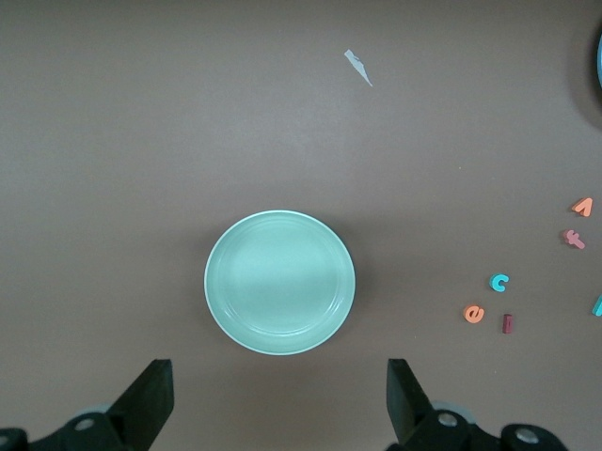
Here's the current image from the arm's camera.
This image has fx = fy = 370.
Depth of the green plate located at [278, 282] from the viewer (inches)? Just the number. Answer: 19.8
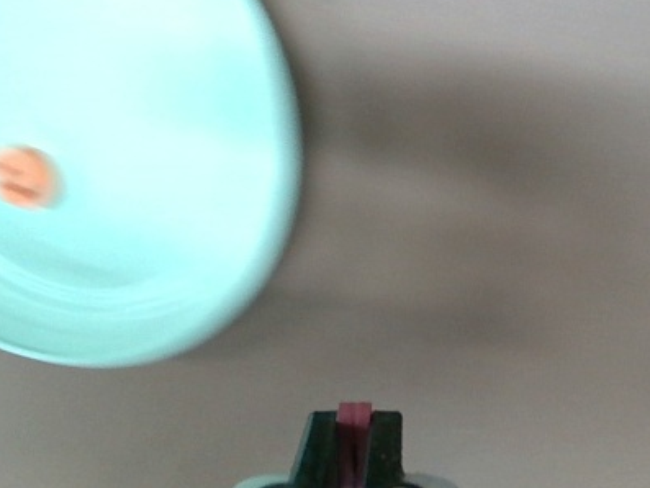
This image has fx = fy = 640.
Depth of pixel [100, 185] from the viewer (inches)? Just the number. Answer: 10.6
